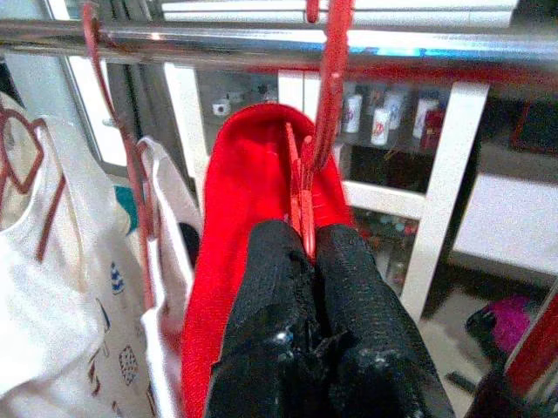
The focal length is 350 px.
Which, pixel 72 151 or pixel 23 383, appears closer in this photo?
pixel 23 383

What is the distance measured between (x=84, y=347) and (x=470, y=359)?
3.175ft

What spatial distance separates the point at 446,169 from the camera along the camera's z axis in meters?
0.75

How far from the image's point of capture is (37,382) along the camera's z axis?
25.1cm

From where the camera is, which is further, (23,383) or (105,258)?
(105,258)

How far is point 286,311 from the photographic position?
0.200 ft

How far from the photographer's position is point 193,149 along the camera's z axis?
97.2 cm

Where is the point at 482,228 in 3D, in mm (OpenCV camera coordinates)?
(458, 50, 793)

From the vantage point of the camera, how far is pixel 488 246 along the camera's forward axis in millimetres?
806

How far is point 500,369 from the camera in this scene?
19.9 cm

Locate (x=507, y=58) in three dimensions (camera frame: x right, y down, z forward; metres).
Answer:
(0.064, -0.041, 0.099)

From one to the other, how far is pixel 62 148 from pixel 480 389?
0.42m

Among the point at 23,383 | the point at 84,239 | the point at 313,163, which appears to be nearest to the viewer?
the point at 313,163

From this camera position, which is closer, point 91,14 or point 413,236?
point 91,14

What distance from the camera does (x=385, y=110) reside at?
80.4cm

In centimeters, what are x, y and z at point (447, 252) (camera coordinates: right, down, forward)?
(40.7, 11.3, 85.2)

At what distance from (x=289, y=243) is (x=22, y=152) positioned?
350 mm

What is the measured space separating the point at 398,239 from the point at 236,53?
0.85 metres

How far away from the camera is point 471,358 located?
938 mm

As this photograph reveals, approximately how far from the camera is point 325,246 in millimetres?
84

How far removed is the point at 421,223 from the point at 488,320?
0.33m

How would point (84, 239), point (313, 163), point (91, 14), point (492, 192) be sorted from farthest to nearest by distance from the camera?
point (492, 192) → point (84, 239) → point (91, 14) → point (313, 163)
